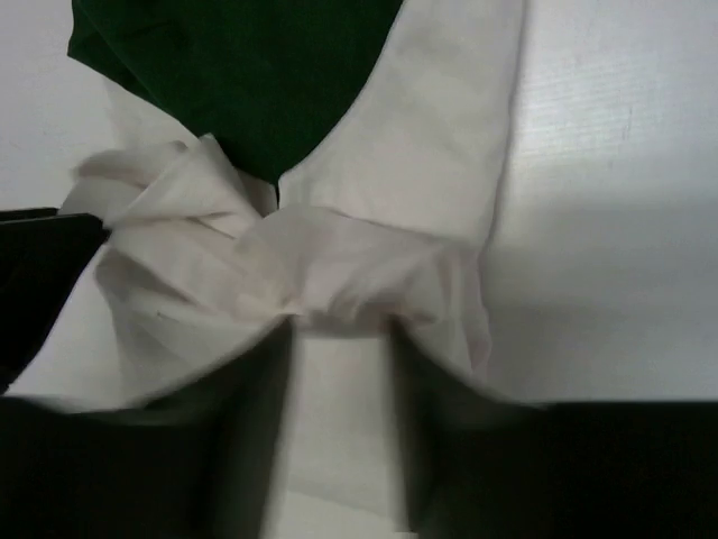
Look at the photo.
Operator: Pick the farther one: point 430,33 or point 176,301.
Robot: Point 176,301
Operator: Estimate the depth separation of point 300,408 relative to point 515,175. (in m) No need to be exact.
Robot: 0.05 m
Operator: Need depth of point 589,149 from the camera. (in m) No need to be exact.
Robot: 0.18 m
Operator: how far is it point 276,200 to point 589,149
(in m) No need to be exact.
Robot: 0.15 m
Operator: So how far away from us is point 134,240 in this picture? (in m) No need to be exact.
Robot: 0.22 m
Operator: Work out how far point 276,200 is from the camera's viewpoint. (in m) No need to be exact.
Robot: 0.23 m
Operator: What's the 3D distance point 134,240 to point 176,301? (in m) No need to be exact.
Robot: 0.04 m
